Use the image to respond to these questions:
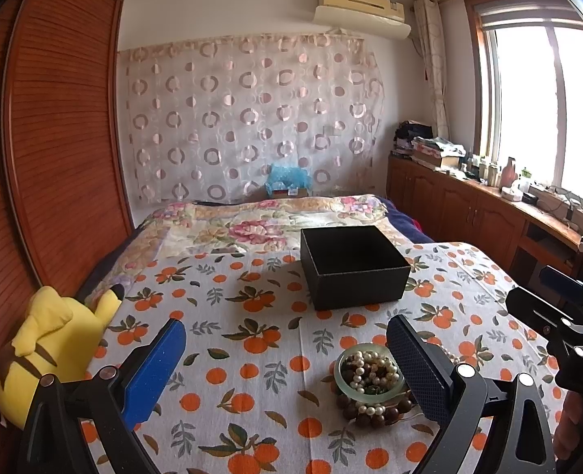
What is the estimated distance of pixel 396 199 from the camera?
2.189m

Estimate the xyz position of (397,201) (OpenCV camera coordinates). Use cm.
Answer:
(98.5, -33.4, 216.2)

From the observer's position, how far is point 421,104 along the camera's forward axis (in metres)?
1.961

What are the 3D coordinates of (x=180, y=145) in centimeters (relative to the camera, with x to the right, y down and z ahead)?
(-93.1, -78.8, 187.5)

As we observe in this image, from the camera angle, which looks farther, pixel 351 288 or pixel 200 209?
pixel 200 209

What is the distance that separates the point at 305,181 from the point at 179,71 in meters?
1.458

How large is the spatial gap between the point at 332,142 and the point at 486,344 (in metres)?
2.087

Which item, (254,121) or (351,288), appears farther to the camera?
(254,121)

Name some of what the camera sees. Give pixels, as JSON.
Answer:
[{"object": "wooden wardrobe", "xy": [43, 143]}, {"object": "yellow plush toy", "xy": [51, 342]}, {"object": "open black box", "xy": [352, 267]}]

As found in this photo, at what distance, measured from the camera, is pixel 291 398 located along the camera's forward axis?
0.198m

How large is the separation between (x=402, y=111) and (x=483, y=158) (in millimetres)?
924

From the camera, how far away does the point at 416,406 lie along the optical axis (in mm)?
177

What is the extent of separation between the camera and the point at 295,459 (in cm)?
14.3

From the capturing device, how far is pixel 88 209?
0.785 m

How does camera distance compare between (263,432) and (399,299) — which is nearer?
(263,432)

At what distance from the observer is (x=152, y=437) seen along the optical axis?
5.67 inches

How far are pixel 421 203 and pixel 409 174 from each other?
0.964 ft

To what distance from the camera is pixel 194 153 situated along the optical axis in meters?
1.929
